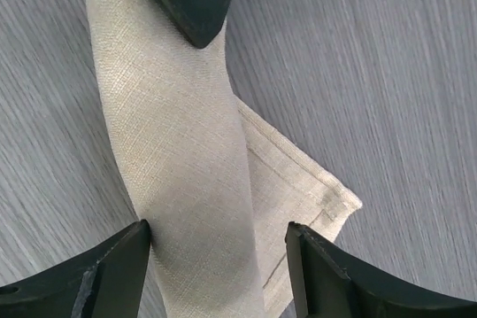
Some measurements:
Q1. distance from fingertips to the cloth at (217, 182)?
A1. 23 millimetres

